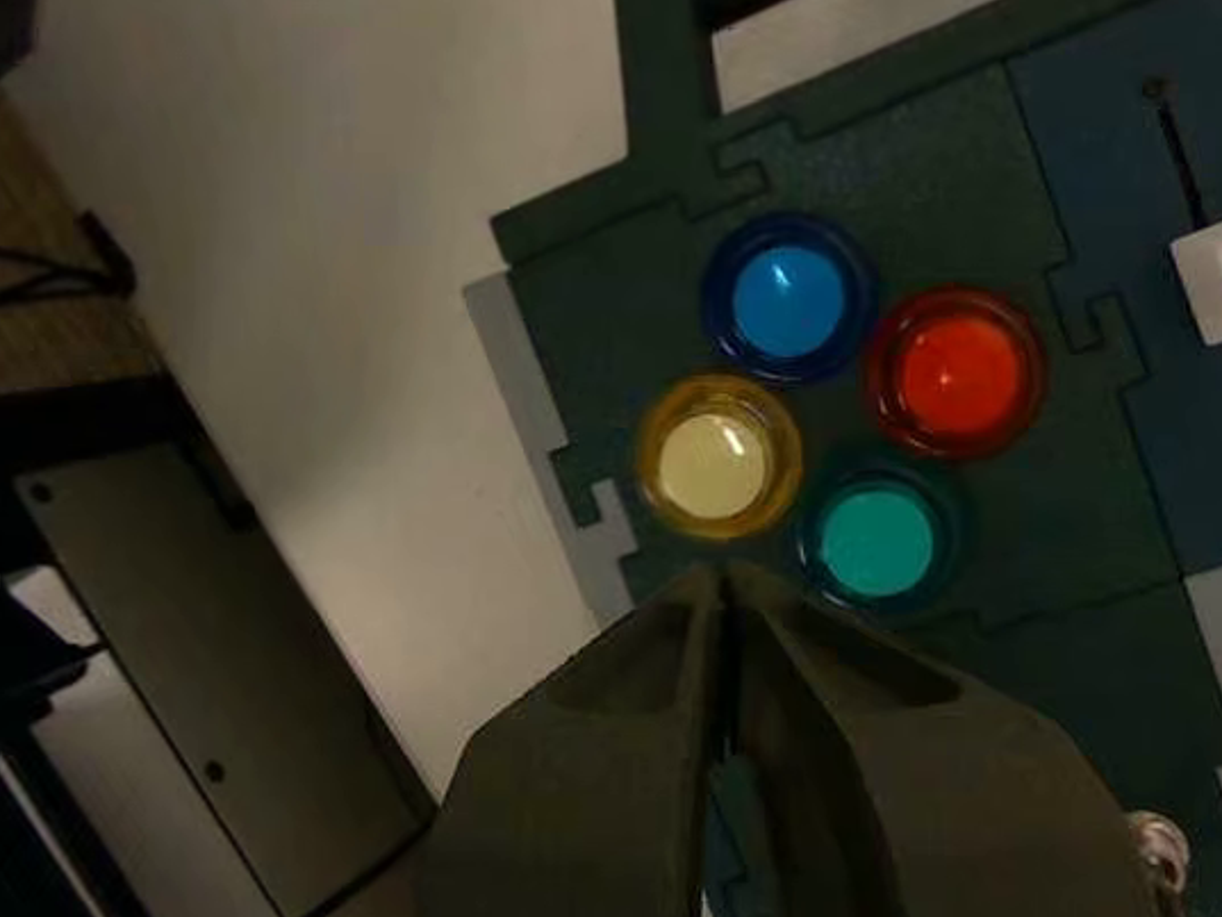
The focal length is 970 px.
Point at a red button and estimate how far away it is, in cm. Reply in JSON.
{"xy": [959, 374], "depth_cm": 17.6}
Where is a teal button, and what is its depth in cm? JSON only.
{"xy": [877, 540], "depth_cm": 18.3}
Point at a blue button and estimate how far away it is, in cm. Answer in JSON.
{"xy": [788, 303], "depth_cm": 18.1}
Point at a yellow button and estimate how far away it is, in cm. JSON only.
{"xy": [715, 465], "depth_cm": 19.0}
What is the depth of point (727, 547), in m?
0.196
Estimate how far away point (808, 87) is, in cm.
18.3
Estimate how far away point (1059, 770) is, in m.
0.065
